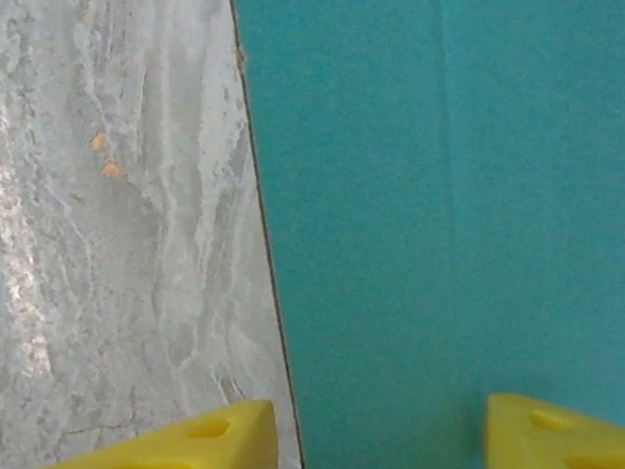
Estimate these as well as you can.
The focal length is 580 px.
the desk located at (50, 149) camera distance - 15.0 centimetres.
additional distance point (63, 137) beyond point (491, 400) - 6.3 centimetres.
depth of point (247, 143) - 15.1 centimetres.
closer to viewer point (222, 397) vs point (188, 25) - Point (188, 25).
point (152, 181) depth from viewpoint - 15.3 centimetres.
